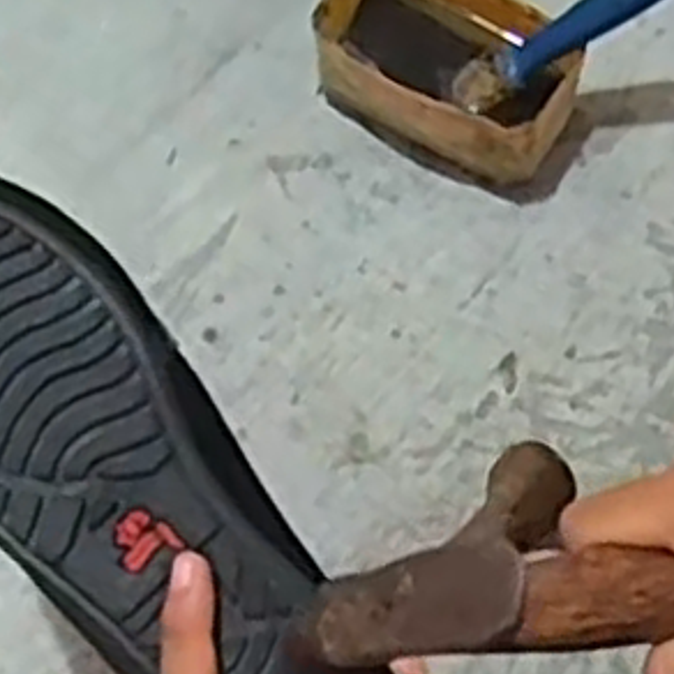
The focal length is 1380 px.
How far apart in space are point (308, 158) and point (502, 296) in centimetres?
12.3

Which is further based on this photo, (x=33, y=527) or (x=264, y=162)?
(x=264, y=162)

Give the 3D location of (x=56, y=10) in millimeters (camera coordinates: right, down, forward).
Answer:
(-149, -174, 736)

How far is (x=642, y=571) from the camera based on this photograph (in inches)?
15.52

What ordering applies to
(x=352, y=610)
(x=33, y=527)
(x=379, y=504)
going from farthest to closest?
(x=379, y=504), (x=33, y=527), (x=352, y=610)

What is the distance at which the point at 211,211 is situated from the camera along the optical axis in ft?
2.31

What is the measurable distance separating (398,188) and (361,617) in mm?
369

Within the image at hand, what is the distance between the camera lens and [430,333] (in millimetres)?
670

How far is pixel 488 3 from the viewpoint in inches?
26.27

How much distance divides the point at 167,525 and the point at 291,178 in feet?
0.95

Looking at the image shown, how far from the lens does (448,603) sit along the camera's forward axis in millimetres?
327

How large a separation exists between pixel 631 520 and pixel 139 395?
160 millimetres

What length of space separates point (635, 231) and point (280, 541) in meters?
0.30

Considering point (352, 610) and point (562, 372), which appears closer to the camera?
point (352, 610)

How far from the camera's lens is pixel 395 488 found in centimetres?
65.0

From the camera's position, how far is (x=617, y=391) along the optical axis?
66.0cm

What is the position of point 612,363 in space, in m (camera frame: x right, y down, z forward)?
(0.133, 0.013, 0.664)

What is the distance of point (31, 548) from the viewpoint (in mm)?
449

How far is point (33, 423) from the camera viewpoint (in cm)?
45.2

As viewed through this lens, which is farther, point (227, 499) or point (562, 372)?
point (562, 372)

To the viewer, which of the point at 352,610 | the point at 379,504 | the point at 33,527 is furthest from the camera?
the point at 379,504

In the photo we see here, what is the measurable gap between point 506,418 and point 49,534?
0.887 ft

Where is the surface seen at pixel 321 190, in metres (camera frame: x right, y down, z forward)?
(-0.008, -0.074, 0.699)
